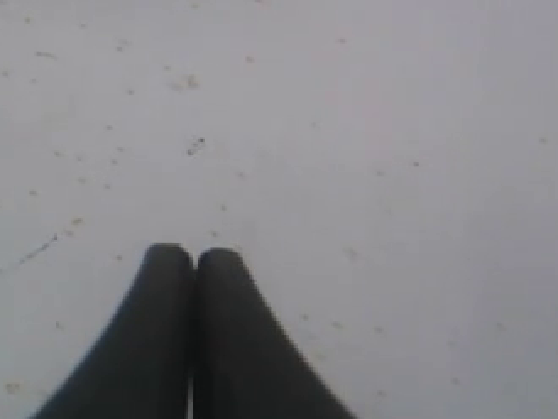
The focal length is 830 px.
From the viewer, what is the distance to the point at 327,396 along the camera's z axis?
0.280 ft

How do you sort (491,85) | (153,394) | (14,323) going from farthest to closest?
(491,85)
(14,323)
(153,394)

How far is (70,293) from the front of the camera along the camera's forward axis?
280 millimetres

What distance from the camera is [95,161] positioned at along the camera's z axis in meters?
0.282

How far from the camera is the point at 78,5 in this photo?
0.282 metres

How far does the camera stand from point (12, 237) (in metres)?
0.277

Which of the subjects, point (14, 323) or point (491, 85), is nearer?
point (14, 323)

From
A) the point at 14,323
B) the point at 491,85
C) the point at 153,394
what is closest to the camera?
the point at 153,394

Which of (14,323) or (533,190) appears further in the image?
(533,190)

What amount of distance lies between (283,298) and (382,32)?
0.100 m

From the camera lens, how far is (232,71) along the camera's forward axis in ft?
0.952

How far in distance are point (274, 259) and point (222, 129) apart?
0.048 meters

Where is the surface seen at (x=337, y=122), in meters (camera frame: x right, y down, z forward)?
(0.021, -0.031, 0.295)

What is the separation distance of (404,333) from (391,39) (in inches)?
4.05

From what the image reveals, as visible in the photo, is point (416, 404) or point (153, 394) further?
point (416, 404)

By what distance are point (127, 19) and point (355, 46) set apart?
0.082 meters

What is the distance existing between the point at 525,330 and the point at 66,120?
17.3cm

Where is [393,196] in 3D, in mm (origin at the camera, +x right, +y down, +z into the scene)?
(40, -5, 298)

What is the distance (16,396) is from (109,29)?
0.418 feet

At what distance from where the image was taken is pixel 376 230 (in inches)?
11.67

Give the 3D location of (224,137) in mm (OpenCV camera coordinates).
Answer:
(-19, -25, 289)

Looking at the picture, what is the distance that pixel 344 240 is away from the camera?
0.295m

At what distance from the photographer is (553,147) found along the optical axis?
307mm
